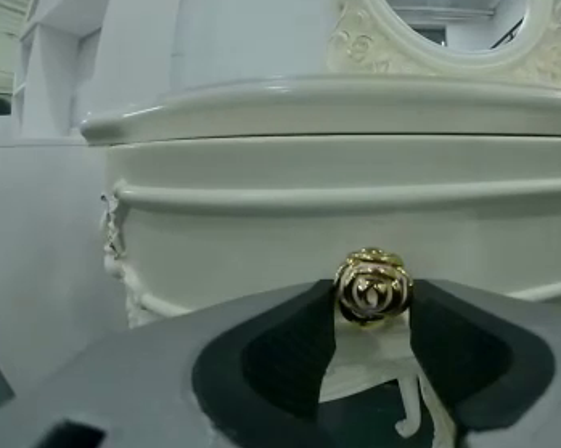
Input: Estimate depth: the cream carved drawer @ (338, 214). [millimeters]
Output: The distance from the camera to the cream carved drawer @ (338, 214) is 113 millimeters.
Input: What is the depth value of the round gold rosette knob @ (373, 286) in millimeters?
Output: The distance between the lens and the round gold rosette knob @ (373, 286) is 98 millimeters.
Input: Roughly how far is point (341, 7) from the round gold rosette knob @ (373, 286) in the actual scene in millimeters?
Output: Point (341, 7) and the round gold rosette knob @ (373, 286) sit about 628 millimeters from each other.
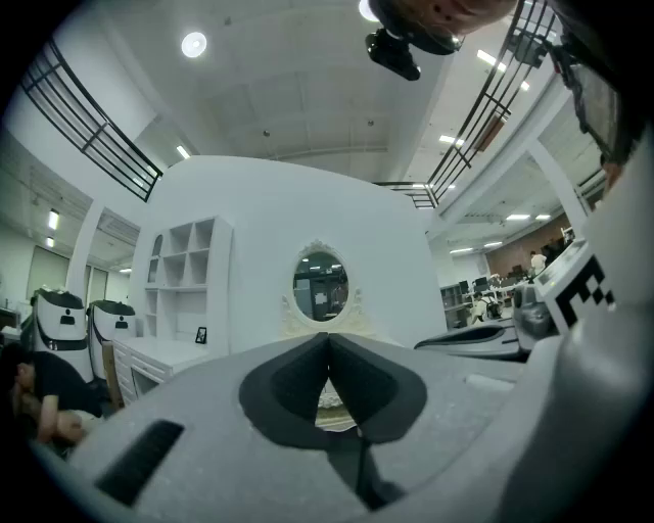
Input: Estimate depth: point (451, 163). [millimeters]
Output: The distance from the camera to point (451, 163) is 2783 millimeters.
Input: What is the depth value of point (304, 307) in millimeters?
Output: The distance between the lens and point (304, 307) is 1193 millimeters.
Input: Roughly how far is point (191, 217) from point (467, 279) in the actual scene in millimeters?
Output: Point (191, 217) and point (467, 279) sit about 7239 millimeters from each other.
